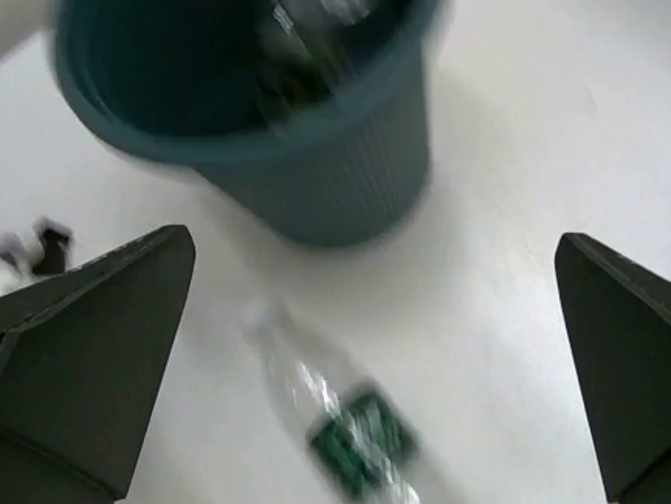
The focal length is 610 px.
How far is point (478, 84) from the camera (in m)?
0.58
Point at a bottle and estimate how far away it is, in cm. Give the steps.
Position in the image: (330, 407)
Edge pixels: (313, 459), (388, 403)
Size in pixels = √((388 − 313)² + (459 − 403)²) = 94 px
Physical size ≈ 6.6 cm
Depth = focal length × physical size / size in pixels = 610 × 6.6 / 94 = 42.8 cm
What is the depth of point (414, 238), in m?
0.52
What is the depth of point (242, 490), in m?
0.46
